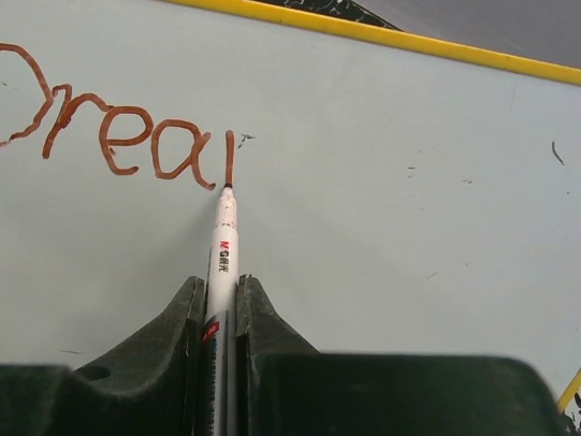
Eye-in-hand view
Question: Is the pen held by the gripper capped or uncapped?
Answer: Uncapped

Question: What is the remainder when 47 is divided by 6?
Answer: The remainder is 5, because 6 times 7 is 42 and 47 minus 42 is 5.

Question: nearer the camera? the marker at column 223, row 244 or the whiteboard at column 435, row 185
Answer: The marker.

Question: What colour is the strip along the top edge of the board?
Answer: Yellow

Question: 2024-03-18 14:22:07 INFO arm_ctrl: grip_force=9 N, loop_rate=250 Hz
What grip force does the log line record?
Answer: 9 N

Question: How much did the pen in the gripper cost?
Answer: The photo can't show that

